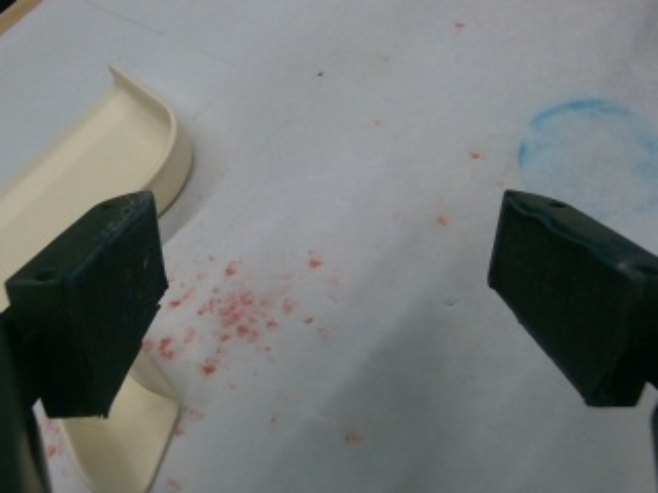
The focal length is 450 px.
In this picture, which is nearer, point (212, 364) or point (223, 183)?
point (212, 364)

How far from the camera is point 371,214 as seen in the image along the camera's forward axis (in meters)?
0.162

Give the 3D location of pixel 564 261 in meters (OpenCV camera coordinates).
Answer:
(0.042, 0.003, 0.082)

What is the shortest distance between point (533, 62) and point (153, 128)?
170mm

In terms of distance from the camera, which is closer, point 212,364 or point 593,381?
point 593,381

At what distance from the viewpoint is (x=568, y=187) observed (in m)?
0.148

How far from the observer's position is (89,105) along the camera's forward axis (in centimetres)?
24.4

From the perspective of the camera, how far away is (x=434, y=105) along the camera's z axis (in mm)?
178

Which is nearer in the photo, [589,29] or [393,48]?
[589,29]

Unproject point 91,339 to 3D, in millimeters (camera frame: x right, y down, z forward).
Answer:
(-40, 16, 73)

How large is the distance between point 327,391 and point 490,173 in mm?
92

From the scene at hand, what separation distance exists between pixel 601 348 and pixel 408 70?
0.488 ft

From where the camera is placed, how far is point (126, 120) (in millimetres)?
224

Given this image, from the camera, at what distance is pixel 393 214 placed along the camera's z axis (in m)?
0.159

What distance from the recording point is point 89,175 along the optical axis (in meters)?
0.212

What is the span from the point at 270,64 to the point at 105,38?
5.31 inches

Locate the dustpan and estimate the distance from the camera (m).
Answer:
[72,179], 0.214 m

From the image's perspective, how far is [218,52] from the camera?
0.771 feet
